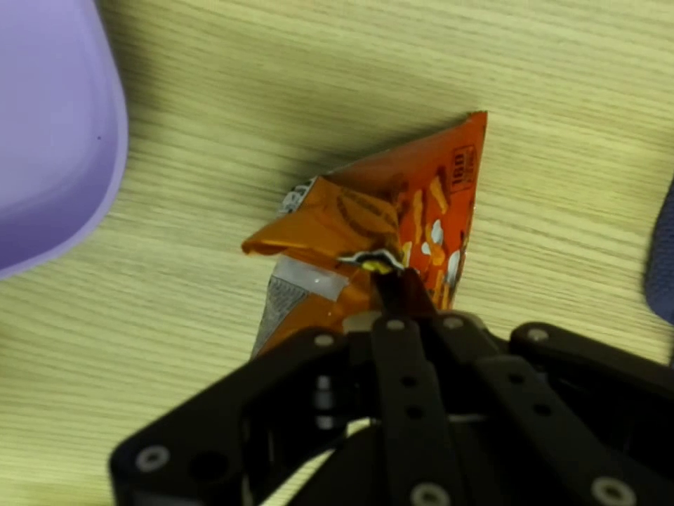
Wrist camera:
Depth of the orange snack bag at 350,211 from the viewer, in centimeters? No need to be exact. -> 16 centimeters
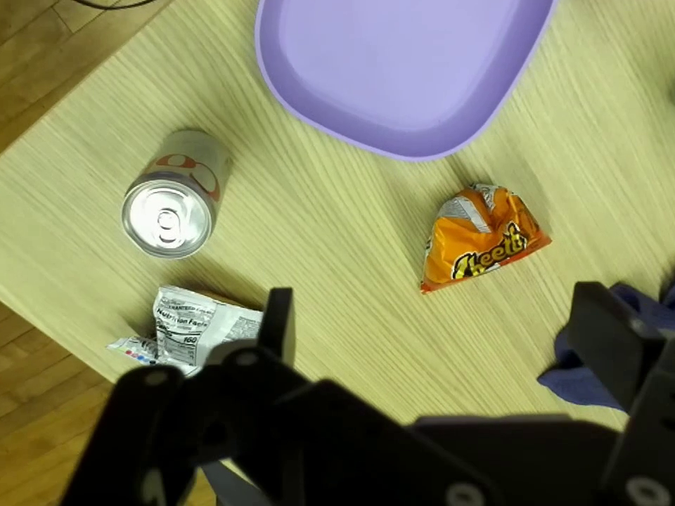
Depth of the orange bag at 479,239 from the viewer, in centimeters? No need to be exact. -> 37 centimeters
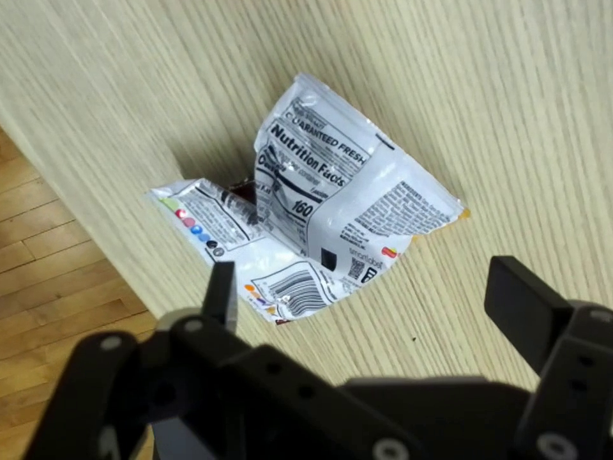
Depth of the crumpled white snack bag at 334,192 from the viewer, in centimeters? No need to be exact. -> 22 centimeters
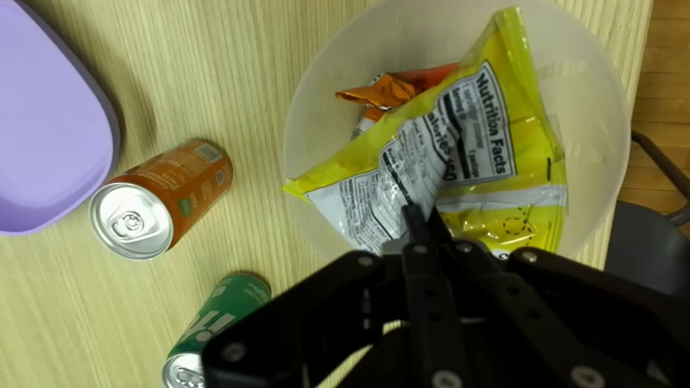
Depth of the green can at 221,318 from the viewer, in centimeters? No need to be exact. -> 31 centimeters
